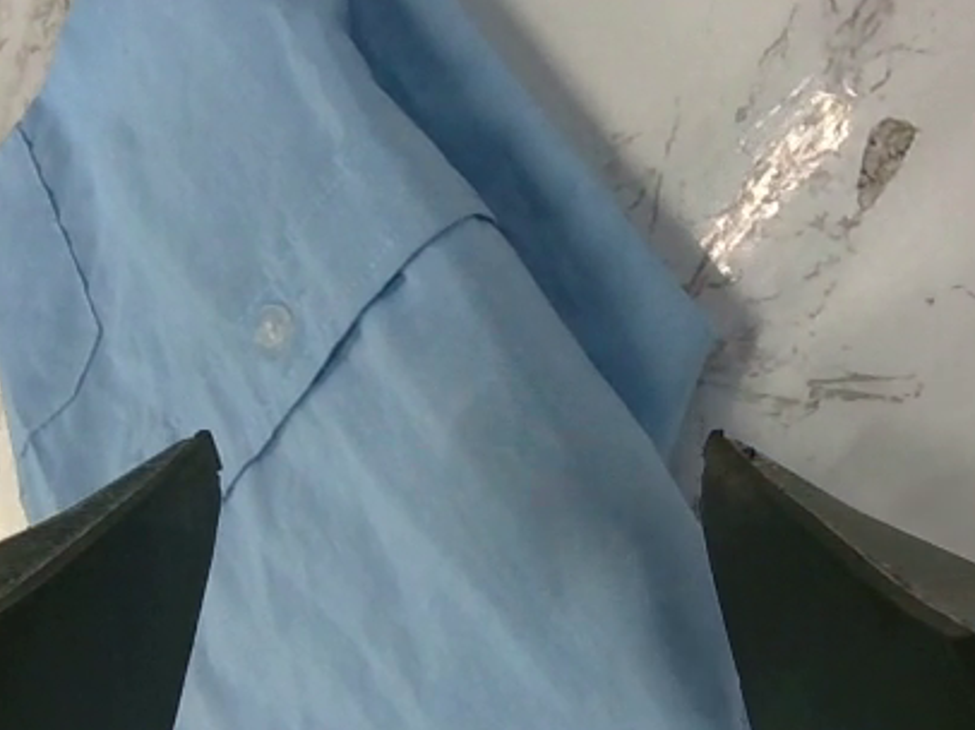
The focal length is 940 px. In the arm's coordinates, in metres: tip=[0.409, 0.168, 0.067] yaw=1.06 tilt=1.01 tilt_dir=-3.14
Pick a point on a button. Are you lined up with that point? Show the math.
Button: at (272, 334)
Going straight down, the gripper lands at: (528, 450)
Offset right in the picture ≈ -0.065 m
Offset up in the picture ≈ 0.020 m
Picture right, in the arm's axes = (cos(yaw), sin(yaw)) = (cos(1.06), sin(1.06)) = (0.489, 0.872)
Picture up, in the arm's axes = (-sin(yaw), cos(yaw)) = (-0.872, 0.489)
Move = offset right × picture right + offset up × picture up = -0.065 × (0.489, 0.872) + 0.020 × (-0.872, 0.489) = (-0.049, -0.047) m
New position = tip + move = (0.409, 0.168) + (-0.049, -0.047) = (0.360, 0.121) m
Length of the move = √((-0.049)² + (-0.047)²) = 0.068 m
Lined up (within 0.02 m)? 0.068 ≥ 0.02, so no
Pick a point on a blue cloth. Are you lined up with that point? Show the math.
Blue cloth: at (277, 219)
Going straight down, the gripper lands at: (528, 450)
Offset right in the picture ≈ -0.063 m
Offset up in the picture ≈ 0.044 m
Picture right, in the arm's axes = (cos(yaw), sin(yaw)) = (cos(1.06), sin(1.06)) = (0.489, 0.872)
Picture up, in the arm's axes = (-sin(yaw), cos(yaw)) = (-0.872, 0.489)
Move = offset right × picture right + offset up × picture up = -0.063 × (0.489, 0.872) + 0.044 × (-0.872, 0.489) = (-0.069, -0.033) m
New position = tip + move = (0.409, 0.168) + (-0.069, -0.033) = (0.340, 0.135) m
Length of the move = √((-0.069)² + (-0.033)²) = 0.076 m
Lined up (within 0.02 m)? 0.076 ≥ 0.02, so no
